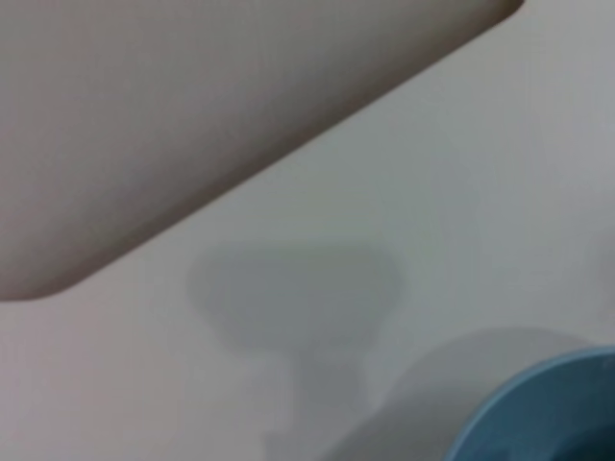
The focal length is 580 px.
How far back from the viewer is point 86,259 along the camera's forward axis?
332 millimetres

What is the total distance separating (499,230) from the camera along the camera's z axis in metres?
0.298

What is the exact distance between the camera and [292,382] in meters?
0.270

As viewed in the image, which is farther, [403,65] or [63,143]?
[403,65]

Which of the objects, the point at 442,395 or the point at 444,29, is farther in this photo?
the point at 444,29

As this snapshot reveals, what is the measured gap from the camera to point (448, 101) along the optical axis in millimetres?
338

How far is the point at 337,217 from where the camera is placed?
12.14 inches

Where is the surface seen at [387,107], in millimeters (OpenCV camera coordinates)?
(50, -73, 338)

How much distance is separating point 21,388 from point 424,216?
21.3 centimetres

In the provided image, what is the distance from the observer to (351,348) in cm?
27.6

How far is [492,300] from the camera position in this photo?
28.2 cm

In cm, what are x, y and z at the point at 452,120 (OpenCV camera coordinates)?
(8.5, -6.4, 33.2)

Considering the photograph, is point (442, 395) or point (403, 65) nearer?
point (442, 395)

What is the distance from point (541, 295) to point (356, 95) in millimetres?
170

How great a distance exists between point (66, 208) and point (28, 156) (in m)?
0.043

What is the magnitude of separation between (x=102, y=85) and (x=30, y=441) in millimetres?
162

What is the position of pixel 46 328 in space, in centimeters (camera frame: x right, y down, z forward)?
(-12.5, 4.7, 29.0)

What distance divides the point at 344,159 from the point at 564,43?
0.153 m

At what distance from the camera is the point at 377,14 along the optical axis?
33.1 centimetres

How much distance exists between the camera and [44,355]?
28.4 centimetres
